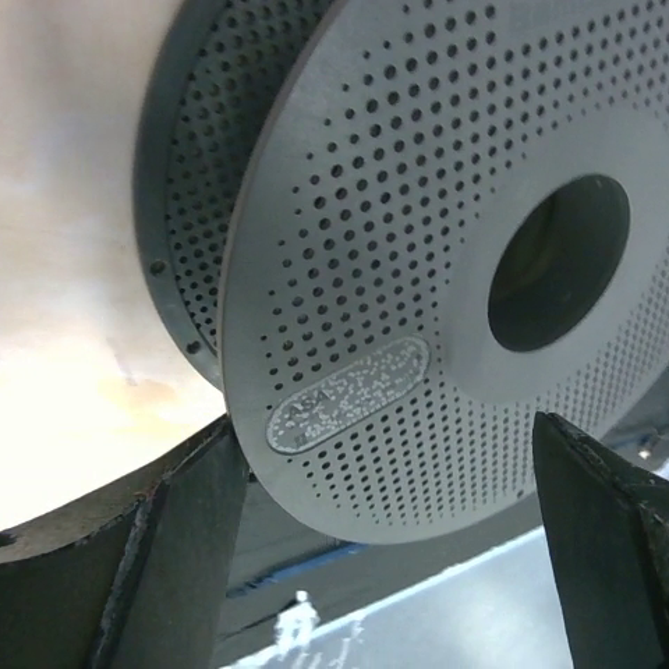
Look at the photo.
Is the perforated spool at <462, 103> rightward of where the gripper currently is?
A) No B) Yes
B

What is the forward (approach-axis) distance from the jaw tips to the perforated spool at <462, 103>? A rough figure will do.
1 inch

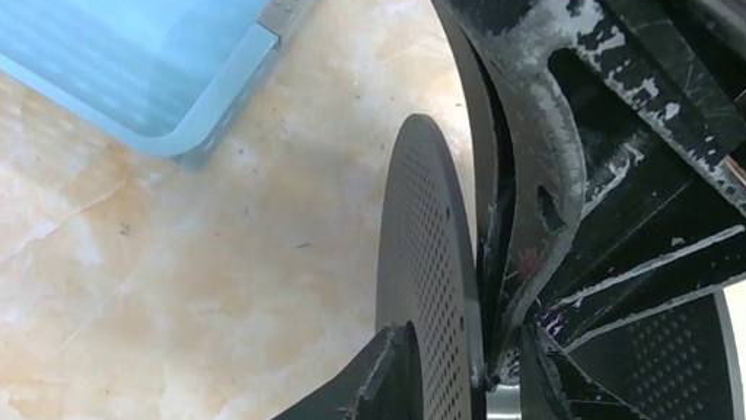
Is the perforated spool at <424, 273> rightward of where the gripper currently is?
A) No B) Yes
A

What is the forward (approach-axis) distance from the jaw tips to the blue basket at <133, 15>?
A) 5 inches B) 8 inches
B

